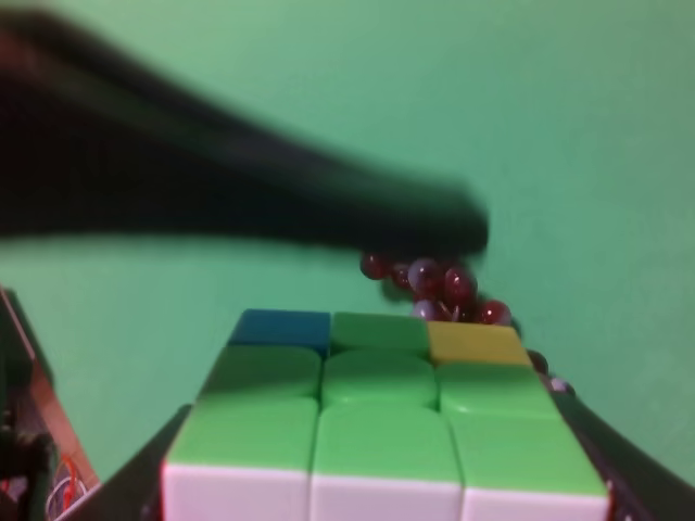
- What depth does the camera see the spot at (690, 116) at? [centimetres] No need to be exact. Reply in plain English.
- Around 33 cm.
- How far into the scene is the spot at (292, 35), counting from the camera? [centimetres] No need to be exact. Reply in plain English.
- Roughly 43 cm.
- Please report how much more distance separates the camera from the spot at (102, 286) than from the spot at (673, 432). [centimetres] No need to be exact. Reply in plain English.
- The spot at (102, 286) is farther by 37 cm.
